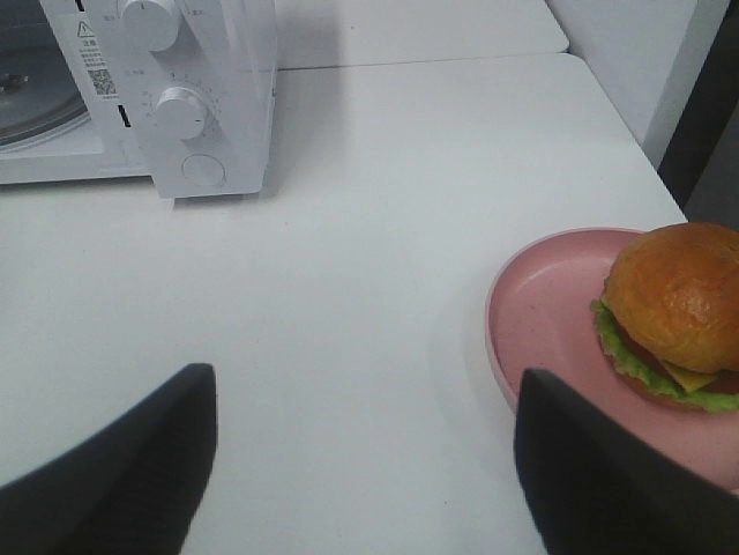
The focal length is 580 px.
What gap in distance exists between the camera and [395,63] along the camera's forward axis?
66.6cm

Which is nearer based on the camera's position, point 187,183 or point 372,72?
point 187,183

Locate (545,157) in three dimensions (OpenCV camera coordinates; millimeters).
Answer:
(164, -94, 542)

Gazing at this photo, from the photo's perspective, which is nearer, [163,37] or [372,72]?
[163,37]

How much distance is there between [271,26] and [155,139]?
0.24m

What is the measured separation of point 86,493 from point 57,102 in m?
0.58

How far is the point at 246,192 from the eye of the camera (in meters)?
0.52

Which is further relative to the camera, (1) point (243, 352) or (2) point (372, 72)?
(2) point (372, 72)

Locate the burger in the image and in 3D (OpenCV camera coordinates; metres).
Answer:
[676,313], at (0.177, 0.032, 0.337)

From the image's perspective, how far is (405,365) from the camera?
1.324 ft

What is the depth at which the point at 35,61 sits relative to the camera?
0.62 m

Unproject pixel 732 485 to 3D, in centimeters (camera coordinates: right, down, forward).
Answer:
(20.7, 12.9, 33.2)

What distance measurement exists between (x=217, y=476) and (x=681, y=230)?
1.075 ft

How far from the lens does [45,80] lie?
0.59 m

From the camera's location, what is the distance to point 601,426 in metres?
0.10

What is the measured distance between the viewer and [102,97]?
0.43 meters

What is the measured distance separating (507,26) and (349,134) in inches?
10.78

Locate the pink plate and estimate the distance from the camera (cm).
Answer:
(543, 318), 42.2 cm

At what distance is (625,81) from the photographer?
58.7 centimetres
